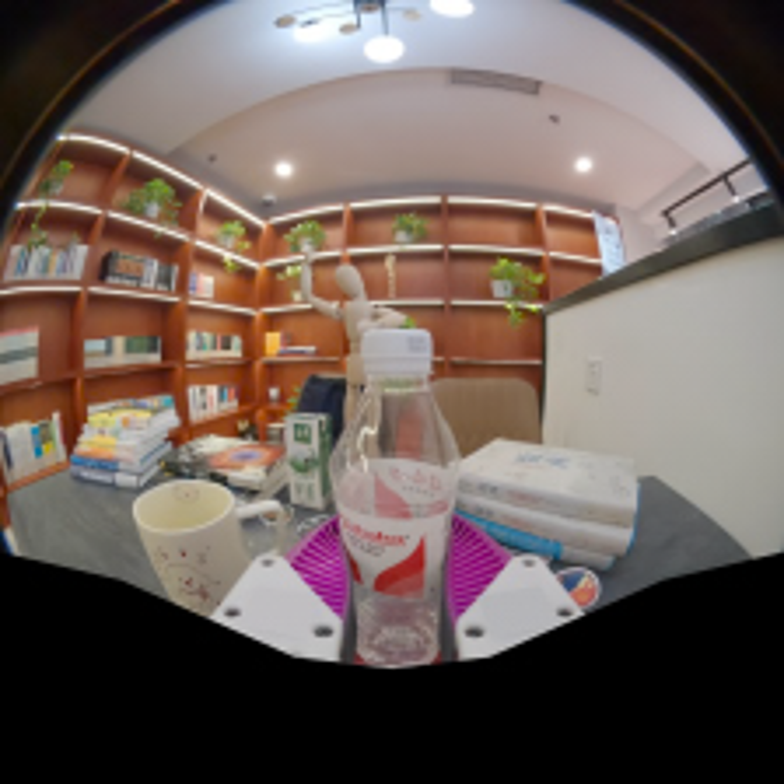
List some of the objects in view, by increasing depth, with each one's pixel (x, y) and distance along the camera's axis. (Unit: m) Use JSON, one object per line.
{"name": "white mug", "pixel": [180, 498], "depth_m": 0.201}
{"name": "book", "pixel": [610, 540], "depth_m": 0.213}
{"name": "book", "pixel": [519, 540], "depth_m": 0.287}
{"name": "book", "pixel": [565, 481], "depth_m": 0.294}
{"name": "wooden mannequin figure", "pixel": [355, 313], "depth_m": 0.356}
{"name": "green and white carton", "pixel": [309, 435], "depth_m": 0.391}
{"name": "beige chair", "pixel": [477, 411], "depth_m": 0.964}
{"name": "green potted plant", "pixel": [232, 236], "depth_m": 1.940}
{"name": "green potted plant", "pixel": [516, 285], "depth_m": 1.983}
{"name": "green potted plant", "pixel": [407, 229], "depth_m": 2.114}
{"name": "green potted plant", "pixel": [309, 236], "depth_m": 2.193}
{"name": "green potted plant", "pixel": [292, 274], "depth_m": 2.335}
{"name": "wooden bookshelf", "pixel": [239, 344], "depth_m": 2.365}

